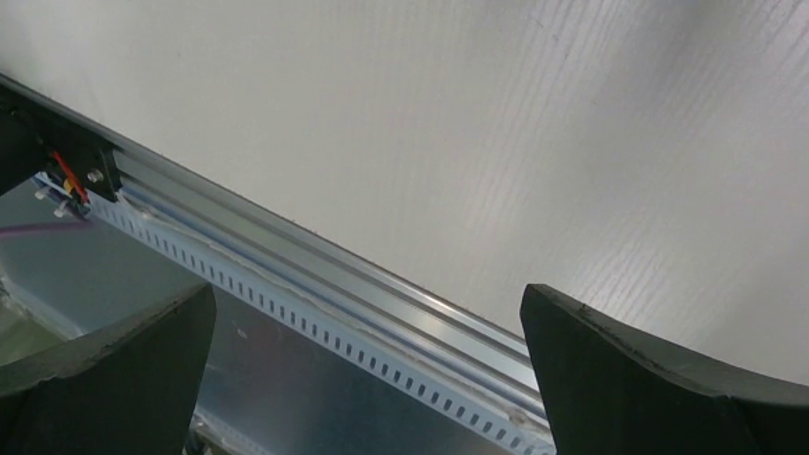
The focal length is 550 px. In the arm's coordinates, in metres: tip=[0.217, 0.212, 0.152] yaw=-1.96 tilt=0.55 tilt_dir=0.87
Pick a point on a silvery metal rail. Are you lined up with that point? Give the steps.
Silvery metal rail: pixel (336, 278)
Spot straight below the gripper: (517, 64)
Error right in the picture ≈ -0.100 m
Error up in the picture ≈ -0.193 m
Picture right, in the arm's axes = (cos(yaw), sin(yaw)) = (cos(-1.96), sin(-1.96)) = (-0.379, -0.925)
Picture up, in the arm's axes = (-sin(yaw), cos(yaw)) = (0.925, -0.379)
Move = error right · picture right + error up · picture up = -0.100 · (-0.379, -0.925) + (-0.193) · (0.925, -0.379) = (-0.141, 0.166) m
New position = tip + move = (0.217, 0.212) + (-0.141, 0.166) = (0.076, 0.378) m
Distance to move = √((-0.141)² + 0.166²) = 0.218 m
Lined up (within 0.02 m)? 0.218 ≥ 0.02, so no
